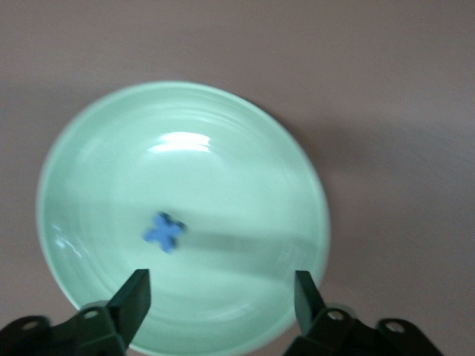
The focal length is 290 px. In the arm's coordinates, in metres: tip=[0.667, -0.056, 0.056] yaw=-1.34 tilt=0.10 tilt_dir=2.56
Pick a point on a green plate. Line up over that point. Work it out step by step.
Green plate: at (297, 185)
Spot straight below the gripper: (230, 253)
Error right in the image ≈ 0.047 m
Error up in the image ≈ 0.054 m
Image right, in the arm's axes = (cos(yaw), sin(yaw)) = (cos(-1.34), sin(-1.34)) = (0.229, -0.973)
Image up, in the arm's axes = (-sin(yaw), cos(yaw)) = (0.973, 0.229)
Move = error right × image right + error up × image up = 0.047 × (0.229, -0.973) + 0.054 × (0.973, 0.229) = (0.063, -0.033) m
New position = tip + move = (0.667, -0.056) + (0.063, -0.033) = (0.730, -0.089) m
Length of the move = √(0.063² + (-0.033)²) = 0.071 m
Lined up to begin with (within 0.02 m)? 0.071 ≥ 0.02, so no
